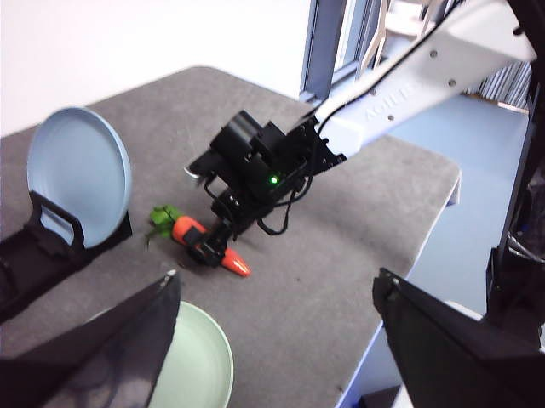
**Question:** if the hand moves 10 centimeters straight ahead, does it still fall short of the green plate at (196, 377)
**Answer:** Yep.

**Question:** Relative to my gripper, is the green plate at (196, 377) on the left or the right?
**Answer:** Left.

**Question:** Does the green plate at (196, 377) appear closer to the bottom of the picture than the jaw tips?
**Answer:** Yep.

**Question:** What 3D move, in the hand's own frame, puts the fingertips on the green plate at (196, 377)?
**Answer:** Left by 9.4 centimeters, down by 27.0 centimeters, forward by 23.2 centimeters.

